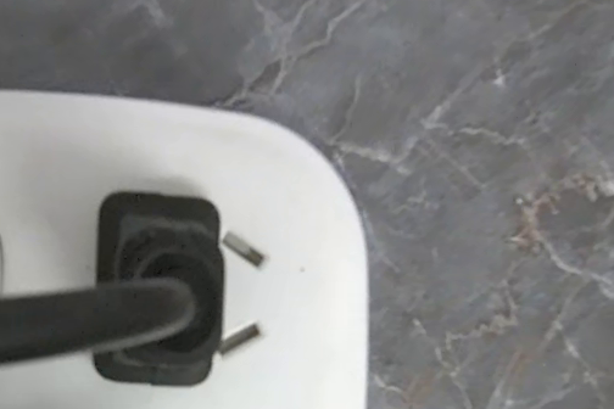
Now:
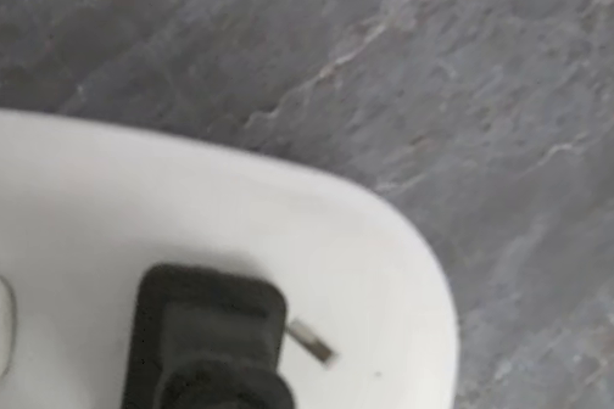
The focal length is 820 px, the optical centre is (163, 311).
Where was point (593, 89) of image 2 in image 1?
out of view
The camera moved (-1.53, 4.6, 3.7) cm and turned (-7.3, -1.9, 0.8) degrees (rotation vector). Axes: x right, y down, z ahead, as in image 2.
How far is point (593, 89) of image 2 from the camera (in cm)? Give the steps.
Match in image 1: out of view, so can't triangulate
Estimated depth ≈ 13.3 cm
